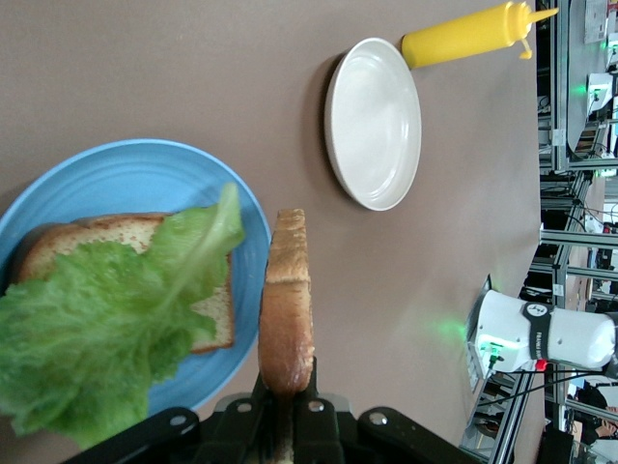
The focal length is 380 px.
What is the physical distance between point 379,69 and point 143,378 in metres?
0.430

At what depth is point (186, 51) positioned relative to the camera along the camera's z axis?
11.56 inches

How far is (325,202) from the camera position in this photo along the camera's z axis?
43.7cm

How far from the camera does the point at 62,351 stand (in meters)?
0.208

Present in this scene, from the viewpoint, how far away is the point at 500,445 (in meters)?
1.433

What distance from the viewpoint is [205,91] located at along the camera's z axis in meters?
0.309

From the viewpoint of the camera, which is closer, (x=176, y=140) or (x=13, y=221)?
(x=13, y=221)

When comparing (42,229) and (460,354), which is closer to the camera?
(42,229)

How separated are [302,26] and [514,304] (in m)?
0.782

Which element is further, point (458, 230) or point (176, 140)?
point (458, 230)

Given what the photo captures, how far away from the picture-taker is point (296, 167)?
39.6cm

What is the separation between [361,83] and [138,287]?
1.161 feet

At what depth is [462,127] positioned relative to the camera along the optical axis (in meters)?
0.740

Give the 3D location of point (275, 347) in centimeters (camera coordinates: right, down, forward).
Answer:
(-1.2, 3.7, 12.4)

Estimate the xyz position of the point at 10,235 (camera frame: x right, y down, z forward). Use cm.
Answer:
(-17.2, 0.0, 21.1)

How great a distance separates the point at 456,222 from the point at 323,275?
1.389 feet

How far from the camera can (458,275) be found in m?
0.786

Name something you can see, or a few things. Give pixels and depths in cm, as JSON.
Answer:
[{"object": "ruffled lettuce leaf", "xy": [87, 338], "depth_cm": 21.4}]
